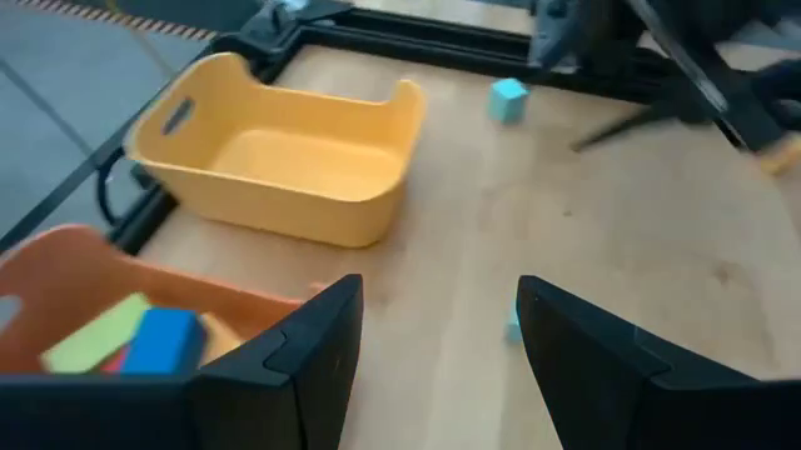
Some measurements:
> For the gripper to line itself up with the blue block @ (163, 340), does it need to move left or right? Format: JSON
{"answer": "left"}
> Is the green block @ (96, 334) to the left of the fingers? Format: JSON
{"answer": true}
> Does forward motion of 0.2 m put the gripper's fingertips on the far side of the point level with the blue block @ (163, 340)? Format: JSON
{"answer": true}
